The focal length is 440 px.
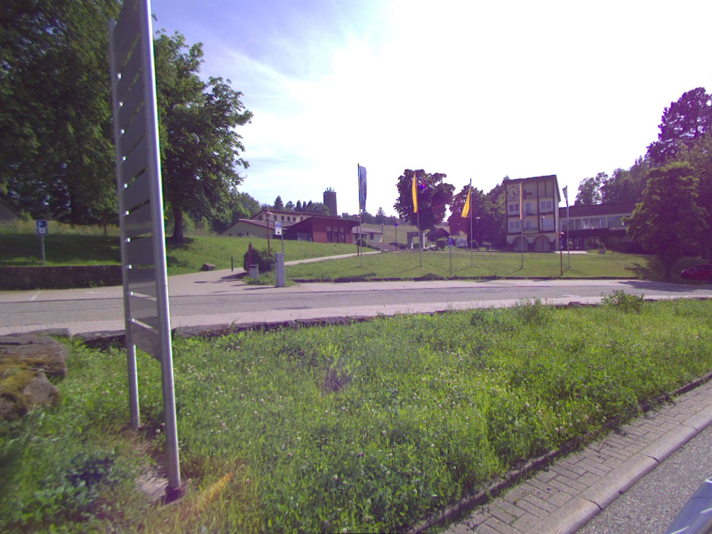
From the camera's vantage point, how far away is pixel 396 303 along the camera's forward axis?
48.1 ft

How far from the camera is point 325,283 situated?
24923 millimetres

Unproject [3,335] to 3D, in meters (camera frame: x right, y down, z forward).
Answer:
(-3.53, 0.66, 4.51)

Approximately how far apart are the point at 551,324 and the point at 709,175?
43676 millimetres

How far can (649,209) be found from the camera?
1394 inches

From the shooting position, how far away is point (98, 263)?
71.0 feet

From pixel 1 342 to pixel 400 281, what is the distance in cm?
2450

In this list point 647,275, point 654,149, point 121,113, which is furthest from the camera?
point 654,149

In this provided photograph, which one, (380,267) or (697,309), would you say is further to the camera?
(380,267)

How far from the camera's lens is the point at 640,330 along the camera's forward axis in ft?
25.0

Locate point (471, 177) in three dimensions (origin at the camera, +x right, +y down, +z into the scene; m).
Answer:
(9.36, -6.95, 35.34)

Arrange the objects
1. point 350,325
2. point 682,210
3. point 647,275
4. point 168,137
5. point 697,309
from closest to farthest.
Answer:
point 168,137 < point 350,325 < point 697,309 < point 647,275 < point 682,210

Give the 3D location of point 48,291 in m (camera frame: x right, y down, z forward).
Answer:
(-11.98, 0.91, 17.48)

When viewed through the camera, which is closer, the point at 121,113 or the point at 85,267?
the point at 121,113

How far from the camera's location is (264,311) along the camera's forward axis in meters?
11.9

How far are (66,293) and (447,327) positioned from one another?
1570 cm

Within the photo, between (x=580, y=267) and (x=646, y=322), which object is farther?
(x=580, y=267)

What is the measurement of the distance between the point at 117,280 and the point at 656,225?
37563 millimetres

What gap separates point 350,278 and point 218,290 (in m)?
10.3

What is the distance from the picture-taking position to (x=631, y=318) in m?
8.32

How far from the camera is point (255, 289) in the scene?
19521mm

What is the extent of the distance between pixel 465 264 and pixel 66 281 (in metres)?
26.7

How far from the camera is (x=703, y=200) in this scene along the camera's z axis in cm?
3760
